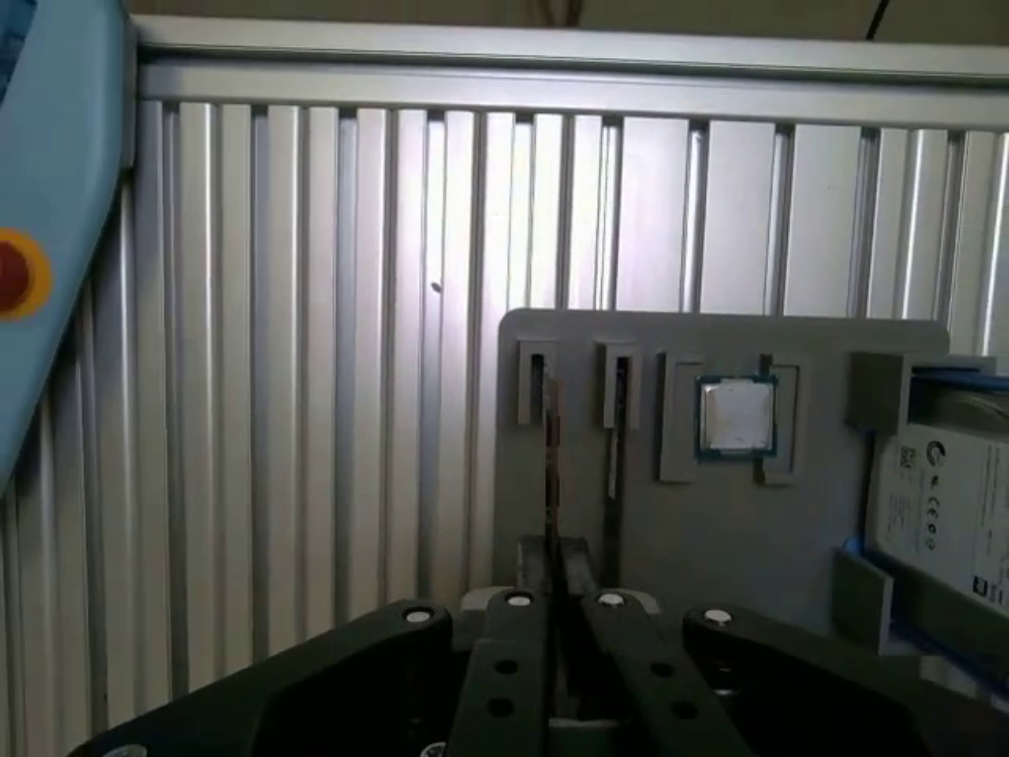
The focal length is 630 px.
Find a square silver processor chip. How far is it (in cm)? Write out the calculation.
Location: (737, 406)
Opposite edges: (737, 379), (737, 453)
Apparent size = 453 - 379 = 74 px
Actual size ≈ 3.3 cm
Depth = focal length · actual size / apparent size = 630 · 3.3 / 74 = 28.1 cm
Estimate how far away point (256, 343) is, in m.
0.287
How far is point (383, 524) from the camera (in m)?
0.296
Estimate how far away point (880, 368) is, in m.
0.259
